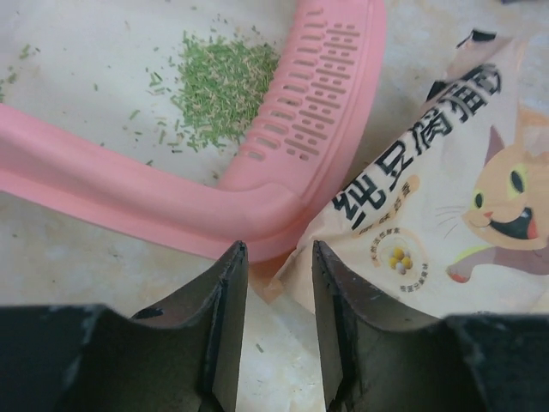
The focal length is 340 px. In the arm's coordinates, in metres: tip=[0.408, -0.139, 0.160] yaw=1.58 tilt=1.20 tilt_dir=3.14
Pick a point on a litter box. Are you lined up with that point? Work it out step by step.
Litter box: pixel (96, 202)
Where the gripper would land if lowered vertically: (280, 257)
Offset right in the picture ≈ -0.113 m
Offset up in the picture ≈ 0.038 m
Picture right, in the arm's axes = (cos(yaw), sin(yaw)) = (cos(1.58), sin(1.58)) = (-0.009, 1.000)
Picture up, in the arm's axes = (-sin(yaw), cos(yaw)) = (-1.000, -0.009)
Move = offset right × picture right + offset up × picture up = -0.113 × (-0.009, 1.000) + 0.038 × (-1.000, -0.009) = (-0.037, -0.113) m
Goal = tip + move = (0.408, -0.139) + (-0.037, -0.113) = (0.371, -0.252) m
Length of the move = √((-0.037)² + (-0.113)²) = 0.119 m
Lined up (within 0.02 m)? 0.119 ≥ 0.02, so no
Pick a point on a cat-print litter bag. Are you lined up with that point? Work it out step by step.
Cat-print litter bag: pixel (441, 223)
Where the gripper would land if lowered vertically: (280, 257)
Offset right in the picture ≈ 0.096 m
Offset up in the picture ≈ 0.025 m
Picture right, in the arm's axes = (cos(yaw), sin(yaw)) = (cos(1.58), sin(1.58)) = (-0.009, 1.000)
Picture up, in the arm's axes = (-sin(yaw), cos(yaw)) = (-1.000, -0.009)
Move = offset right × picture right + offset up × picture up = 0.096 × (-0.009, 1.000) + 0.025 × (-1.000, -0.009) = (-0.026, 0.096) m
Goal = tip + move = (0.408, -0.139) + (-0.026, 0.096) = (0.382, -0.043) m
Length of the move = √((-0.026)² + 0.096²) = 0.099 m
Lined up (within 0.02 m)? 0.099 ≥ 0.02, so no
